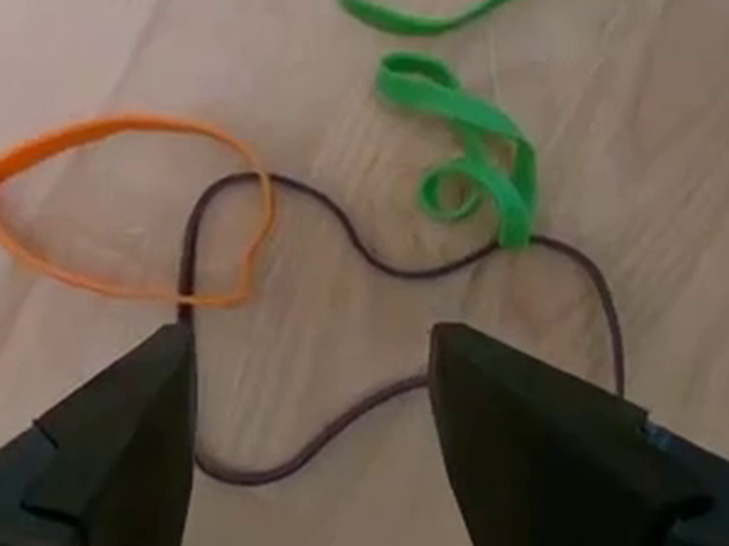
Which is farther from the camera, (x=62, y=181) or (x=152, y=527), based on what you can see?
(x=62, y=181)

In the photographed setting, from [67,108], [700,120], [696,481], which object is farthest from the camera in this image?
[700,120]

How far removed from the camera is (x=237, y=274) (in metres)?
0.188

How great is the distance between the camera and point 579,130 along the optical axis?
0.195 meters

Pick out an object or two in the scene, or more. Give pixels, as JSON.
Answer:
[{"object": "orange band", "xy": [113, 208]}, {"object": "dark band", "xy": [296, 435]}]

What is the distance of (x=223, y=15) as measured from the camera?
0.589 ft

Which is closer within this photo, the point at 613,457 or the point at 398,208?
the point at 613,457

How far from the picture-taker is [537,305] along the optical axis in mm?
199

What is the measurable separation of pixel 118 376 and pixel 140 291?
0.338 feet

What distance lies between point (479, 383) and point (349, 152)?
0.345 feet

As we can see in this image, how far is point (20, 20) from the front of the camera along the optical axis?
17.2cm

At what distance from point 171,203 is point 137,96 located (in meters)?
0.027

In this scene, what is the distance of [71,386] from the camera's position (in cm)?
18.5

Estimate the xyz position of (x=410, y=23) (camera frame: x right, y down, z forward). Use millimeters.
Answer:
(10, -58, 185)

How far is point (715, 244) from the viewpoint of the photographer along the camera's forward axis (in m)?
0.204

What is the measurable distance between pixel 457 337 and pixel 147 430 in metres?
0.045

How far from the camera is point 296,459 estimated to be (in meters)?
0.195

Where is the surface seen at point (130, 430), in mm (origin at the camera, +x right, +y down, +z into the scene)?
(-22, 15, 71)
